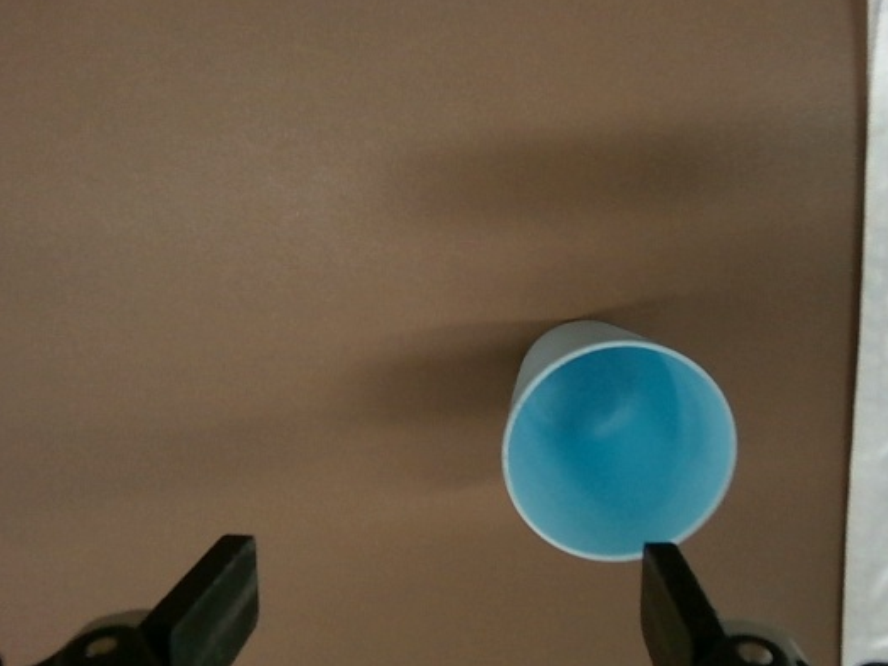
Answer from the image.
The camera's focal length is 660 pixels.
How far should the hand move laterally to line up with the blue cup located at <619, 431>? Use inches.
2.6 inches to the right, roughly.
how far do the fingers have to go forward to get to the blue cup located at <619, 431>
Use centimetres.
12.8 centimetres more.
